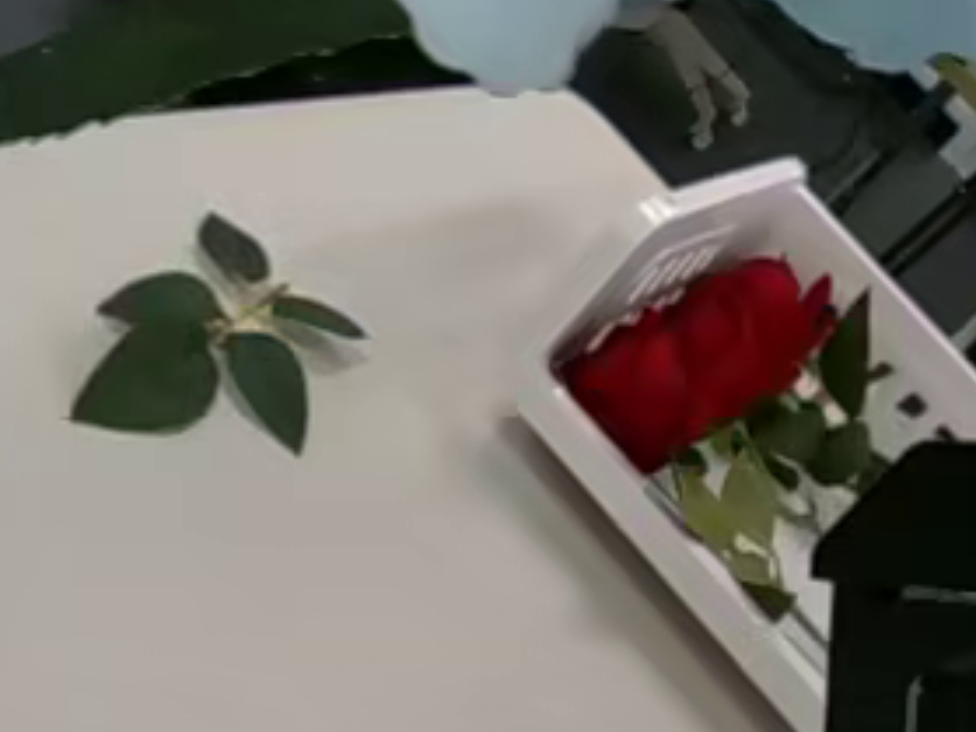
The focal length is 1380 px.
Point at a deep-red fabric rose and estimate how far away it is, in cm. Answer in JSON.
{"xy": [652, 390], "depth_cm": 64.0}
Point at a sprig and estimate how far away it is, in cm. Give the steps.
Pixel: (180, 341)
Edge pixels: (110, 296), (307, 410)
Size in pixels = sqrt((307 - 110)^2 + (410 - 296)^2) = 228 px
Real size: about 9.2 cm
Depth = focal length * real size / size in pixels = 1380 * 9.2 / 228 = 55.7 cm
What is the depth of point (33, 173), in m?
0.565
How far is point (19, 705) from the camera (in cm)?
40.2
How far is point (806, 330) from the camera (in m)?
0.738
